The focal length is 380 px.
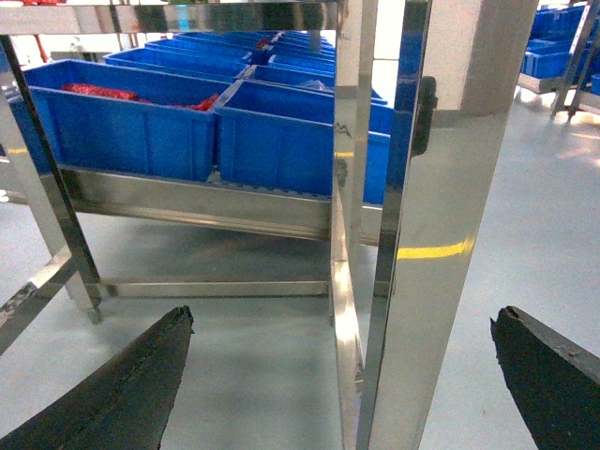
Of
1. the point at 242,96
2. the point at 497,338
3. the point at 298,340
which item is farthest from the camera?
the point at 242,96

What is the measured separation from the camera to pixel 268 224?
0.881 m

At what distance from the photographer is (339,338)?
61.1 centimetres

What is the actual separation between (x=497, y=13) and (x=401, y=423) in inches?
9.58

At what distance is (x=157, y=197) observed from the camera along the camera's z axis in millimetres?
834

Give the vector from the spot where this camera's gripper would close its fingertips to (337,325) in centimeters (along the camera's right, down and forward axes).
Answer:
(4.2, 13.5, 53.1)

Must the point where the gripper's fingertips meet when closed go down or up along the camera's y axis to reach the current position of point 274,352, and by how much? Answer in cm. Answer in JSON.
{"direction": "down", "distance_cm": 23.9}

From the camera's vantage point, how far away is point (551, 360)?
77mm

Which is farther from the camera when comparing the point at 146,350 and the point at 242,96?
the point at 242,96

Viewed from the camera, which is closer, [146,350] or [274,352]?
[146,350]

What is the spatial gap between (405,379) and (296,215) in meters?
0.658

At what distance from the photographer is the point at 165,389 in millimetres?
88

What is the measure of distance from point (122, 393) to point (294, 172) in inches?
32.37

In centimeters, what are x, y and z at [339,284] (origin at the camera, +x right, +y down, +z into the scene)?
(6.4, 10.0, 72.4)

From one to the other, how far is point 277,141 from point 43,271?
1.790ft

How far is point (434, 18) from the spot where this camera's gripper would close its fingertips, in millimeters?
112

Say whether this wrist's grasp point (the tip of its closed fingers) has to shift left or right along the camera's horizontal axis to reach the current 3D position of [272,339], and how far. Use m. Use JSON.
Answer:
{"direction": "left", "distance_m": 0.087}

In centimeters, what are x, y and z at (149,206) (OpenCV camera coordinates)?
(-35.8, -6.0, 84.7)

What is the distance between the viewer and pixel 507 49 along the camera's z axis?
0.139 meters

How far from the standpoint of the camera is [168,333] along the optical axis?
0.289 feet

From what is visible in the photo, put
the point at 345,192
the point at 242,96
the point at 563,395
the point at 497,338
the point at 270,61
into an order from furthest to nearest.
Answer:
1. the point at 270,61
2. the point at 242,96
3. the point at 345,192
4. the point at 497,338
5. the point at 563,395

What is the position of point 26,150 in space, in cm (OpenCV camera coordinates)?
(-50.1, -14.8, 66.2)

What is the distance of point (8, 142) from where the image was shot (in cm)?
65.5

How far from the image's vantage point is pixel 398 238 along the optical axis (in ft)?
0.593

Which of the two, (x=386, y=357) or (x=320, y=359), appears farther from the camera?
(x=320, y=359)

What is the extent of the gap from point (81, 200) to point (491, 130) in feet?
2.939
